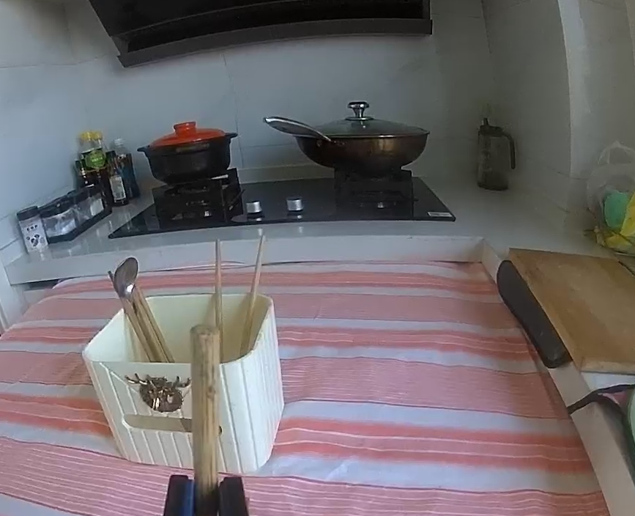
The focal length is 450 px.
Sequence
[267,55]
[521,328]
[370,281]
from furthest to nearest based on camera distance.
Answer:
1. [267,55]
2. [370,281]
3. [521,328]

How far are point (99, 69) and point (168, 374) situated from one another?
4.204ft

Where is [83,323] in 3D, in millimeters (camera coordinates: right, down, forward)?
(-384, 99, 667)

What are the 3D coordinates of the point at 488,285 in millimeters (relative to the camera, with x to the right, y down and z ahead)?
(297, 32, 742)

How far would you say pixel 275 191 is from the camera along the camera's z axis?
3.881ft

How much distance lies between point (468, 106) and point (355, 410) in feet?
3.616

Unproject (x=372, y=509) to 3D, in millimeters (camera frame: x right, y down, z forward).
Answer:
(55, 203, 334)

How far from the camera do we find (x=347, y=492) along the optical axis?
1.156 ft

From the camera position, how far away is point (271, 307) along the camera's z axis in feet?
1.374

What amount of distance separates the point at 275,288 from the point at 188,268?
0.200m

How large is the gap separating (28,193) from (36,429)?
0.785m

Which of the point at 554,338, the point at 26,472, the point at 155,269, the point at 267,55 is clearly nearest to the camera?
the point at 26,472

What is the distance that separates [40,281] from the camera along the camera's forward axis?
2.947ft

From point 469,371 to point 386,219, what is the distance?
0.446 m

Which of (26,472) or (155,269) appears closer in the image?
(26,472)

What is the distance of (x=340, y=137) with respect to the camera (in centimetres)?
92.7

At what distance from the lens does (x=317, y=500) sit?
0.345 metres

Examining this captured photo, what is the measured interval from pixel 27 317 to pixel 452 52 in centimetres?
129.8

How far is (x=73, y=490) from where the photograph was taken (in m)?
0.341

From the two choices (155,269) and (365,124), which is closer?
(155,269)

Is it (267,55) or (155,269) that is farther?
(267,55)

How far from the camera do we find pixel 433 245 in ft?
2.674

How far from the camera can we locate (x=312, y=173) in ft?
4.457
